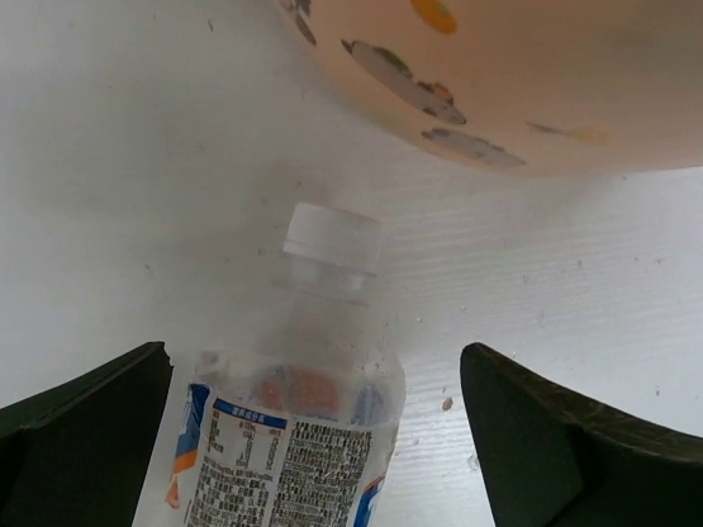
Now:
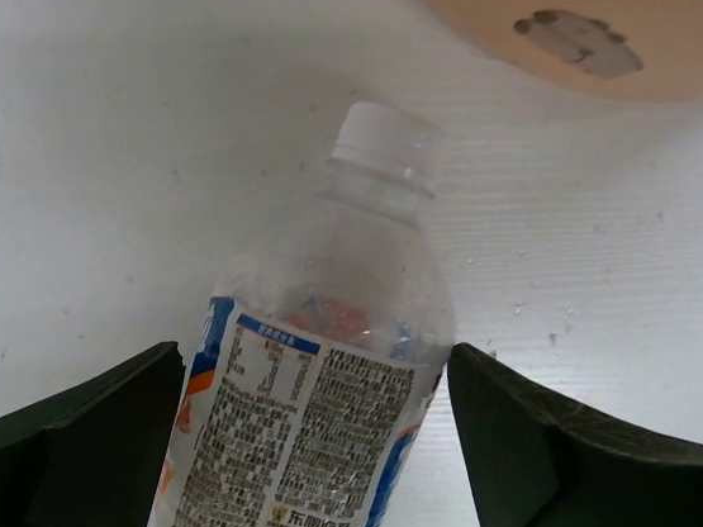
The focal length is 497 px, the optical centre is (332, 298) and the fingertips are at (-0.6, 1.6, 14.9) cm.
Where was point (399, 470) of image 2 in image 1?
[369, 520]
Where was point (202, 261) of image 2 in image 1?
[178, 346]
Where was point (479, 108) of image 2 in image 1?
[410, 191]
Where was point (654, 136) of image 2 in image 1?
[563, 197]
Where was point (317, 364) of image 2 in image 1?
[286, 437]
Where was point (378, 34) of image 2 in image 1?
[316, 137]
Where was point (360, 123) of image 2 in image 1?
[304, 223]
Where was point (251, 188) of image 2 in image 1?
[215, 278]
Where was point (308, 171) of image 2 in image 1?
[266, 255]
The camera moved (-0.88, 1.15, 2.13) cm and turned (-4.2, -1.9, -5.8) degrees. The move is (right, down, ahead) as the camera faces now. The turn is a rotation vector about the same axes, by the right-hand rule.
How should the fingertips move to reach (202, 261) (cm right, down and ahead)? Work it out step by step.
Match in image 1: (178, 346)
Lens distortion: small
Corrected for the turn = (178, 346) rotated by (4.2, 1.9, 5.8) degrees = (194, 294)
Shift in y = 294 − 261 = 33 px
Pixels from centre = 294 − 298 = -4 px
Depth = (focal length × move down − pixels from centre × move ahead) / shift = (497 × 1.15 − (-4) × 2.13) / 33 = (571.55 − (-8.52)) / 33 = 580.07 / 33 = 17.6 cm
Right of the camera = (x − centre x) × depth / focal length = (202 − 332) × 17.6 / 497 = -4.6 cm
Down from the camera = (y − centre y) × depth / focal length = (261 − 298) × 17.6 / 497 = -1.3 cm
Offset = (right, down, depth) − fingertips = (-4.6, -1.3, 17.6) − (-0.6, 1.6, 14.9) = (-4.0, -2.9, 2.7) cm
Between the fingers? no
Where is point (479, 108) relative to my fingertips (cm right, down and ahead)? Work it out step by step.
Match in image 1: (410, 191)
Lens distortion: small
Corrected for the turn = (410, 191) rotated by (4.2, 1.9, 5.8) degrees = (441, 161)
Shift in y = 161 − 108 = 53 px
Pixels from centre = 161 − 298 = -137 px
Depth = (focal length × move down − pixels from centre × move ahead) / shift = (497 × 1.15 − (-137) × 2.13) / 53 = (571.55 − (-291.81)) / 53 = 863.36 / 53 = 16.3 cm
Right of the camera = (x − centre x) × depth / focal length = (479 − 332) × 16.3 / 497 = 4.8 cm
Down from the camera = (y − centre y) × depth / focal length = (108 − 298) × 16.3 / 497 = -6.2 cm
Offset = (right, down, depth) − fingertips = (4.8, -6.2, 16.3) − (-0.6, 1.6, 14.9) = (5.4, -7.8, 1.4) cm
Between the fingers? no
